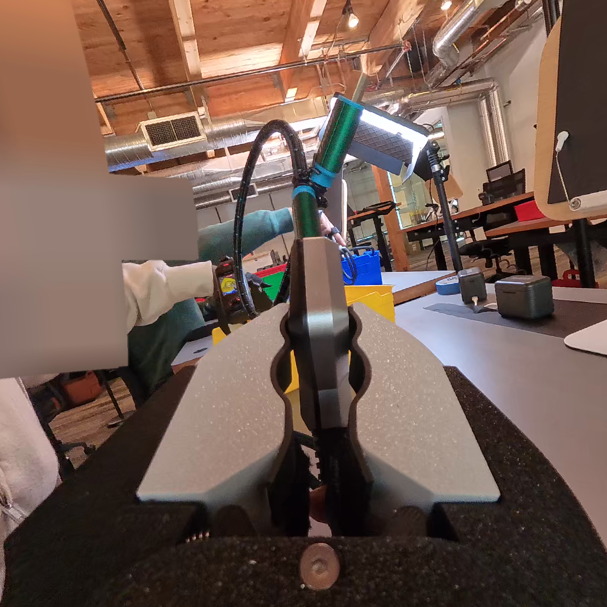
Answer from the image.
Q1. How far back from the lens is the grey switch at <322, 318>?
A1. approximately 0.11 m

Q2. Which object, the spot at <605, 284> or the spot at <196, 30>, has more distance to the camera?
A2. the spot at <196, 30>

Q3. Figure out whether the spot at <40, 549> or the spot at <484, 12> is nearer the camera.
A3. the spot at <40, 549>

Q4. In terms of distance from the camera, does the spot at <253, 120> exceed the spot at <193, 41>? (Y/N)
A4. Y

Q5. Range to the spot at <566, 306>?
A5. approximately 0.52 m

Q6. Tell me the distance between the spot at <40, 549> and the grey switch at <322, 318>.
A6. approximately 0.08 m

